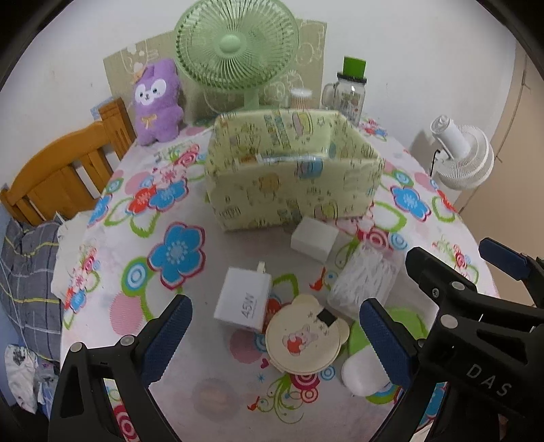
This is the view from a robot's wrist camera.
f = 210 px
From the camera's angle, does the purple plush rabbit head right if it's pushed away from the green lid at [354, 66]?
A. no B. yes

A.

Which of the purple plush rabbit or the small white block at [314, 238] sits with a smaller gap to the image's upper border?
A. the purple plush rabbit B. the small white block

A.

Suppose both were swapped for identical balls at the same spots. Which ball would appear larger, the purple plush rabbit or the small white block at [314, 238]?
A. the purple plush rabbit B. the small white block

B.

To drag a cursor across this photo from the purple plush rabbit to the green lid, which way would you move the mouse, right or left?
A. left B. right

B.

Scanning the photo from top to bottom, do you reach the purple plush rabbit before the small white block at [314, 238]?
A. yes B. no

A.

Using a heat-style depth colormap where near is light and far is dark, would the purple plush rabbit or the small white block at [314, 238] be the lighter patch? Select the purple plush rabbit or the small white block at [314, 238].
A. the small white block B. the purple plush rabbit

A.

